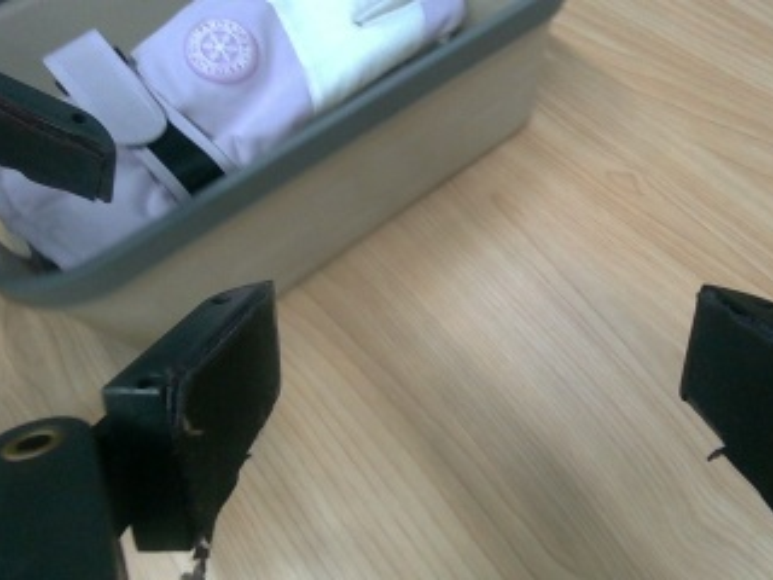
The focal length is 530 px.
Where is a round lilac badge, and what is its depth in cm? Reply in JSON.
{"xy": [221, 47], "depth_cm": 22.8}
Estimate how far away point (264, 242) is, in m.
0.214
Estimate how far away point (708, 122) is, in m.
0.287
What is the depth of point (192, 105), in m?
0.223
